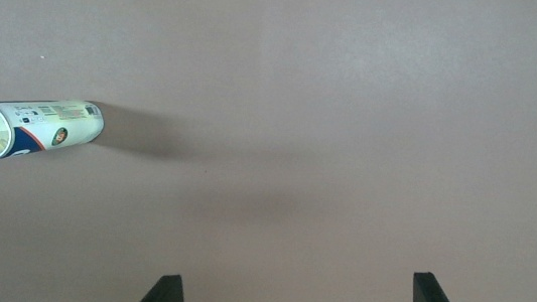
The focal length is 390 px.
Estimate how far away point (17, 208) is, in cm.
69.2
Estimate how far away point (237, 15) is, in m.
0.645
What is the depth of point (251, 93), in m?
0.662
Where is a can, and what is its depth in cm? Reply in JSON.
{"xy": [32, 126], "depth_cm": 50.2}
